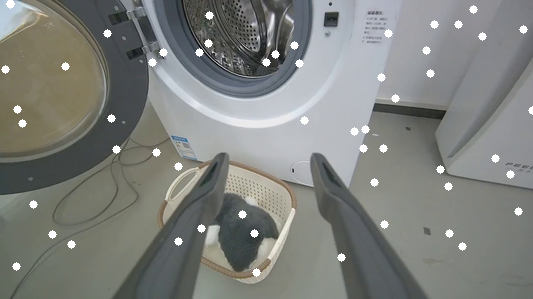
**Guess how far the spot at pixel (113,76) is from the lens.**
43.3 cm

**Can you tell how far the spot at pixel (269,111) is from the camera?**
50.9 cm

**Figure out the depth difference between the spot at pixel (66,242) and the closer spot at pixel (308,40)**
23.4 cm

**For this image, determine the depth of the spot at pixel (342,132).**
45.8 cm

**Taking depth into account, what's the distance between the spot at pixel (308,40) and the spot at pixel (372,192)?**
49.7 cm

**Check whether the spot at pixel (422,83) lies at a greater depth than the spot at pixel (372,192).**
yes

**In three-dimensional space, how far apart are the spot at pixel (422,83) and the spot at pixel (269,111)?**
68.2 cm

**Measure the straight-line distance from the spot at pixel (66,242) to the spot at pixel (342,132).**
86.8 cm

